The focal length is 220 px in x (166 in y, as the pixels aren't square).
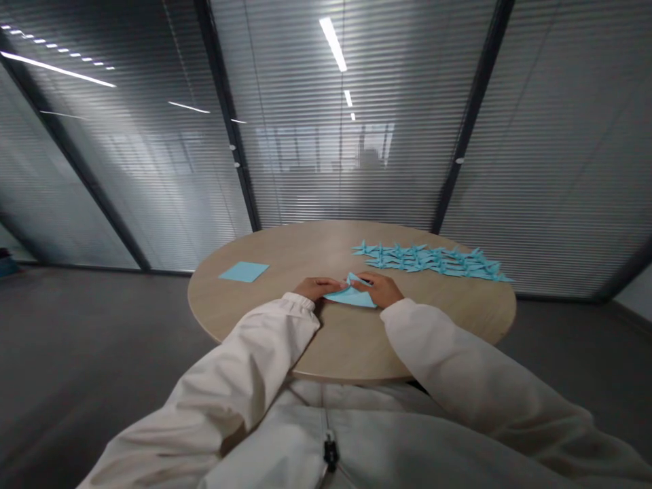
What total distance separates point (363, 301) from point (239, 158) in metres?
1.22

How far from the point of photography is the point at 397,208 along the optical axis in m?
2.01

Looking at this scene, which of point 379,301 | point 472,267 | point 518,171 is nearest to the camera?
point 379,301

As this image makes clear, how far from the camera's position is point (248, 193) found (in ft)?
4.23

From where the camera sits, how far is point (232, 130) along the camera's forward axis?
1074 millimetres

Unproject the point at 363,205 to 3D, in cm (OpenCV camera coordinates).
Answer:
(34.9, -48.7, 203.8)

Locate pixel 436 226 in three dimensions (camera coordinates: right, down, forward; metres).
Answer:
(0.625, -0.138, 1.237)

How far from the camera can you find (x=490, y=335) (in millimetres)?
378

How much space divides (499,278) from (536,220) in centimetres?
95.1

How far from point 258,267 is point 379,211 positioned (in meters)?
1.57

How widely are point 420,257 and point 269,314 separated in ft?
1.58

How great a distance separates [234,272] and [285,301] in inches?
10.94

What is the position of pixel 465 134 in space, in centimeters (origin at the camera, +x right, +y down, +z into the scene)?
(61.2, -64.2, 96.2)

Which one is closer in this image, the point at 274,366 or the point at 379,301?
the point at 274,366

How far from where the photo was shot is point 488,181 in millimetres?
1069

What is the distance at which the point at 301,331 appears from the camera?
1.161 ft

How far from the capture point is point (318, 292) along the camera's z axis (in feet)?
1.33

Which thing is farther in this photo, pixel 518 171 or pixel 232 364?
pixel 518 171

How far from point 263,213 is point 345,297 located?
1.24 m

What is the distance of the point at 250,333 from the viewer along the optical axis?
0.31m

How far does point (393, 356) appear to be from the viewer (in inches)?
13.53

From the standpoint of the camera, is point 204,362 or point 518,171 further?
point 518,171

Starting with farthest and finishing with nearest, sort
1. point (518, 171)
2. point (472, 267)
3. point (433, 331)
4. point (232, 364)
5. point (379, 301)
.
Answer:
point (518, 171)
point (472, 267)
point (379, 301)
point (433, 331)
point (232, 364)
